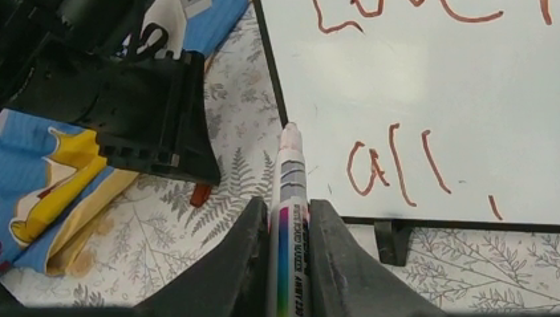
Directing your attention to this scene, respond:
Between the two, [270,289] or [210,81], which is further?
[210,81]

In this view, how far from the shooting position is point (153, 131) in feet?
1.409

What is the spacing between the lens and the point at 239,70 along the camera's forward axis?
1.959 ft

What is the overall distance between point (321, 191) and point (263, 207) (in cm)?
27.0

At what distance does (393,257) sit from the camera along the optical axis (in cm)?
38.0

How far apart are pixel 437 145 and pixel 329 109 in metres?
0.074

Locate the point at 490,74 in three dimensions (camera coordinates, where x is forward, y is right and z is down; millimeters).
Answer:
(314, 117, -46)

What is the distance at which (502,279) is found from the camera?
1.162ft

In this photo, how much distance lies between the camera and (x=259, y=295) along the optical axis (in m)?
0.098

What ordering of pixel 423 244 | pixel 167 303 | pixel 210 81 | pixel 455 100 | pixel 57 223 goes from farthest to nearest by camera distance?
1. pixel 210 81
2. pixel 57 223
3. pixel 423 244
4. pixel 455 100
5. pixel 167 303

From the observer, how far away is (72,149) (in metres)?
0.625

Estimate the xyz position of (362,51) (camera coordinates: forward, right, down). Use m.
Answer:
(0.348, 0.051, -0.066)

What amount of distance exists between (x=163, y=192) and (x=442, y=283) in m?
0.279

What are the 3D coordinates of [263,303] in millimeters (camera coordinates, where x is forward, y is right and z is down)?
(107, -3, 27)

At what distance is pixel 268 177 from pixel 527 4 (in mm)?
264

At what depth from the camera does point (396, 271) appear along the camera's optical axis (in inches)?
15.33

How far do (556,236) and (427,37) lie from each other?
149mm

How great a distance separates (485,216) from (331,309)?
0.295 m

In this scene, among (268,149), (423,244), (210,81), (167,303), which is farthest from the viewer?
(210,81)

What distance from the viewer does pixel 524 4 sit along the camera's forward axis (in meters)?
0.291

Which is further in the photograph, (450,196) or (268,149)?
(268,149)

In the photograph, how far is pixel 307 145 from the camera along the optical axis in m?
0.397

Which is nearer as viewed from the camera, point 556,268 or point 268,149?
point 556,268
